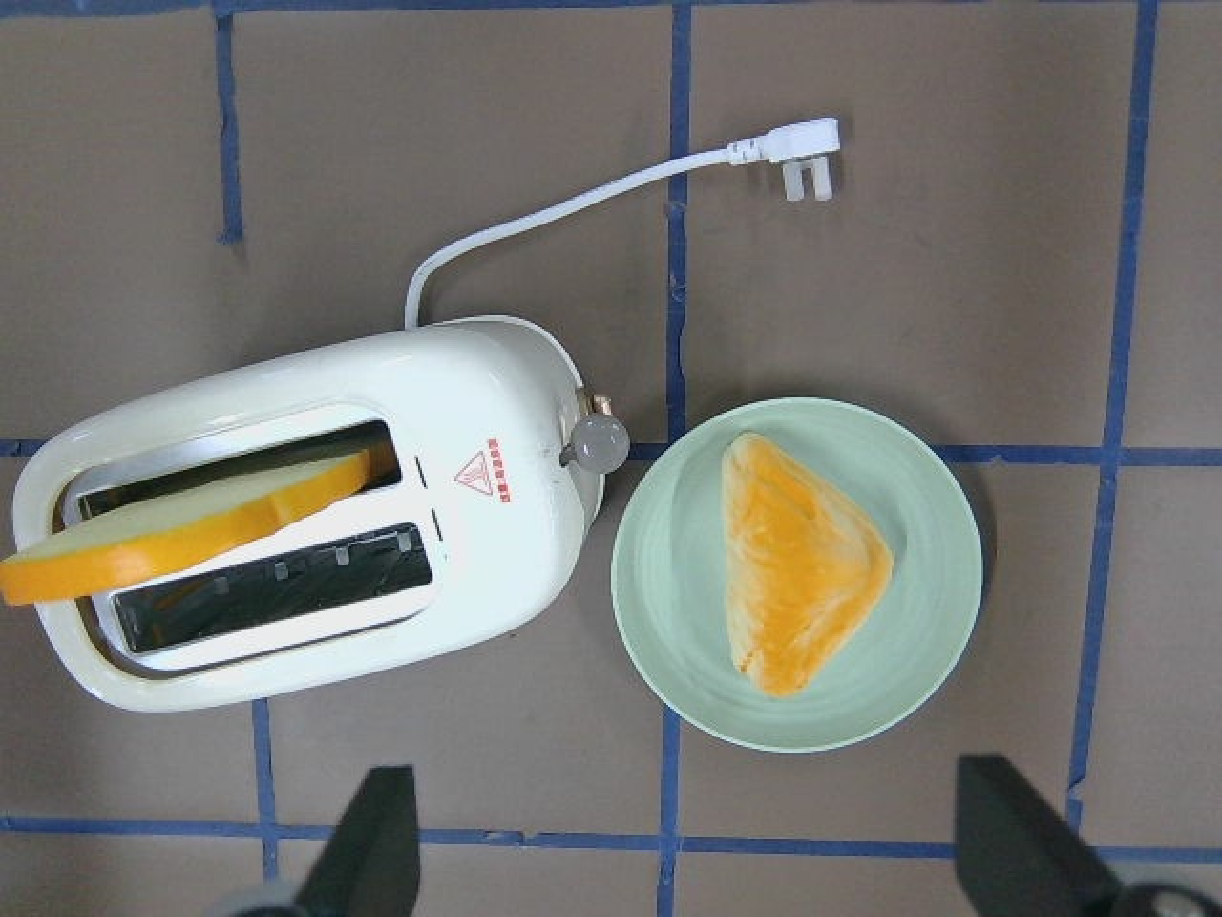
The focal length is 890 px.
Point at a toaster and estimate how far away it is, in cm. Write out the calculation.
Location: (455, 545)
Opposite edges: (288, 356), (366, 671)
Apparent size = sqrt((366 - 288)^2 + (671 - 356)^2) = 325 px
True size ≈ 12.9 cm
Depth = focal length * true size / apparent size = 890 * 12.9 / 325 = 35.3 cm
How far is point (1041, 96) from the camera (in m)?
0.455
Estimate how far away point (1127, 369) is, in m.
0.475
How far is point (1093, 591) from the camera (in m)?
0.496
